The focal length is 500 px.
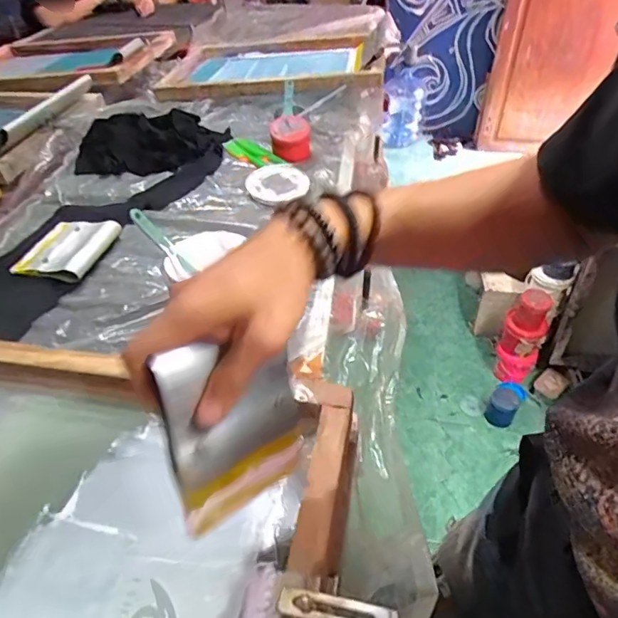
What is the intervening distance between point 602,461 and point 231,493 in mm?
231

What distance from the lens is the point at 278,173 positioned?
1115 millimetres

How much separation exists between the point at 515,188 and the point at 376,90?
1221 millimetres

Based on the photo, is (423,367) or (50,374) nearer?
(50,374)

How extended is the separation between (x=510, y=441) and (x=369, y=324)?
109.7cm

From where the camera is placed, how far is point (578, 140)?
1.144 feet

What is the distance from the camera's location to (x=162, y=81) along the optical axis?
161.7 centimetres

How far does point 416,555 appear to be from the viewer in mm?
461

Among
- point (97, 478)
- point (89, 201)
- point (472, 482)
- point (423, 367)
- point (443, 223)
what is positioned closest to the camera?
point (443, 223)

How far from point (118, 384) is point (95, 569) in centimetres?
18.8

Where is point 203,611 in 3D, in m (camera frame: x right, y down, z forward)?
(-0.085, 0.245, 0.402)

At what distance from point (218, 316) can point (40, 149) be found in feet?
3.94

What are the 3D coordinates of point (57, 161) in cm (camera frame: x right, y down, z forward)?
(-59.0, -34.5, 116.5)

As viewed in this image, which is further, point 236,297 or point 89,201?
point 89,201

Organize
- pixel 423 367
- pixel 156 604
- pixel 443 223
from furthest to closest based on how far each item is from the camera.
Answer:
pixel 423 367
pixel 156 604
pixel 443 223

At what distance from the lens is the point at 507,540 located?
1.802 feet

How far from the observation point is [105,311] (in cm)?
77.9

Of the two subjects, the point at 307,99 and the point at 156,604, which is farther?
the point at 307,99

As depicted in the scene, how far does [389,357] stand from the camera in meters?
0.78

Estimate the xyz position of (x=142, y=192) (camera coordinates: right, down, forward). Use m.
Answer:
(-0.381, -0.267, 1.140)

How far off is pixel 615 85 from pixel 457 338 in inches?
68.19

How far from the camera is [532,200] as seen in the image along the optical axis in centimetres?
37.9

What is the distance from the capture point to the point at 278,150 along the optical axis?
3.976ft
